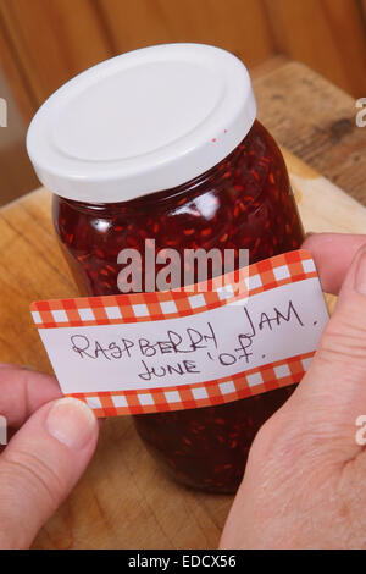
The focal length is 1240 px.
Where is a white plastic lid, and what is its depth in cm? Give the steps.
Position in the image: (142, 122)
Edges: (32, 161), (249, 83)
Span in pixels = √((249 - 32)² + (161 - 83)²) = 231 px
Physical span ≈ 6.6 cm
Distance = focal length × physical span / span in pixels = 1240 × 6.6 / 231 = 35.4 cm
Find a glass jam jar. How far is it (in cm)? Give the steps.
Position in the image: (167, 205)
Edges: (138, 51), (222, 491)
Span in pixels = √((222 - 138)² + (491 - 51)²) = 448 px
Physical span ≈ 12.7 cm
Distance = focal length × physical span / span in pixels = 1240 × 12.7 / 448 = 35.2 cm
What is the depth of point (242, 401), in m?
0.388
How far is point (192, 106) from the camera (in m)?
0.353
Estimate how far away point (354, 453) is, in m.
0.331
